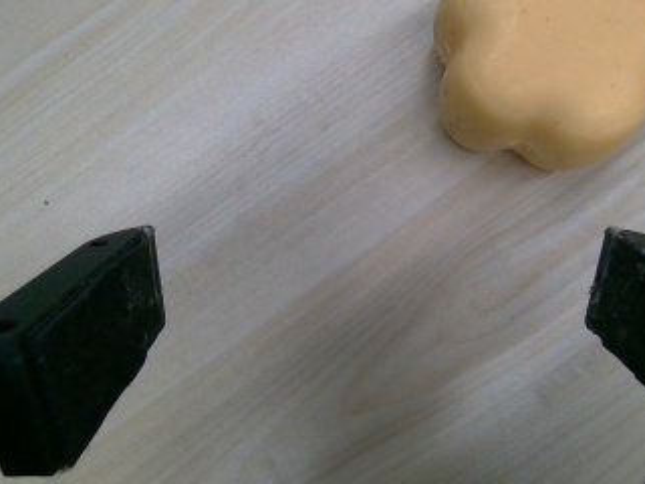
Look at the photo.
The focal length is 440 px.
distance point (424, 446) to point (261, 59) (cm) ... 13.5
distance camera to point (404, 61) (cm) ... 14.3
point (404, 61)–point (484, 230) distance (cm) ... 6.2
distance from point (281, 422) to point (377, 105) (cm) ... 10.5
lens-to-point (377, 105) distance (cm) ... 14.2
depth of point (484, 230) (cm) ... 13.5
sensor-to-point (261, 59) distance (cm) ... 14.7
